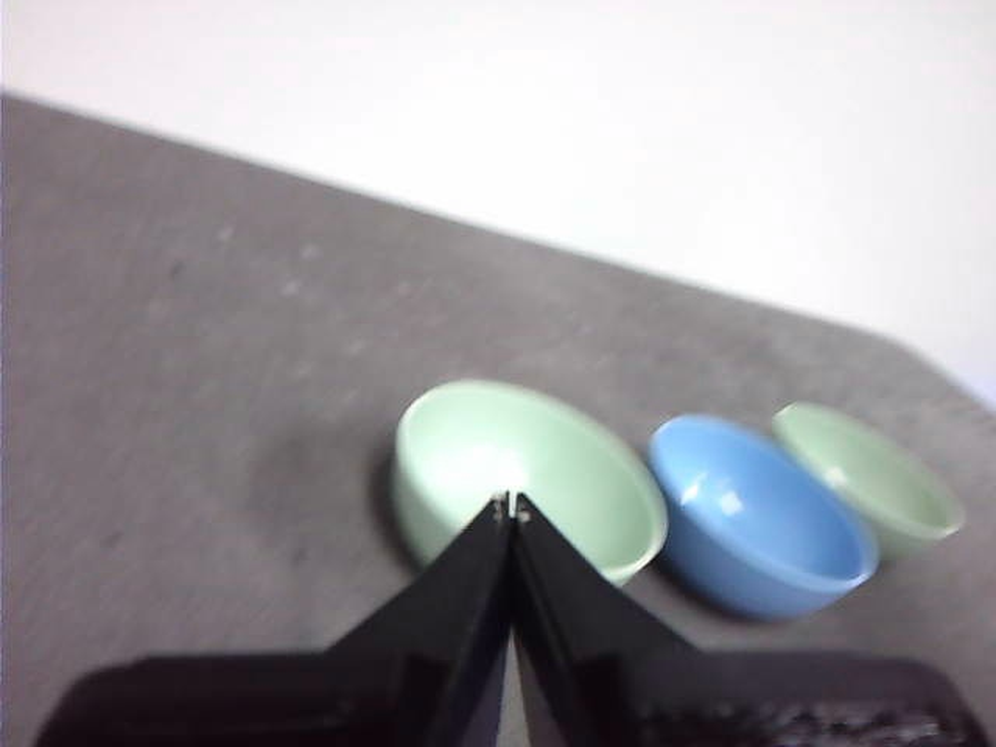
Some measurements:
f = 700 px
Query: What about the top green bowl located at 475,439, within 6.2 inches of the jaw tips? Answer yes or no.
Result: No
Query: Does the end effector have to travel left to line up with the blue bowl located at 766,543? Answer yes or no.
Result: No
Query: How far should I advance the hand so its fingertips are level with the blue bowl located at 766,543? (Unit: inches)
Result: 10.4 inches
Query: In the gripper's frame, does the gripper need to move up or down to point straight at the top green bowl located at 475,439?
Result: Down
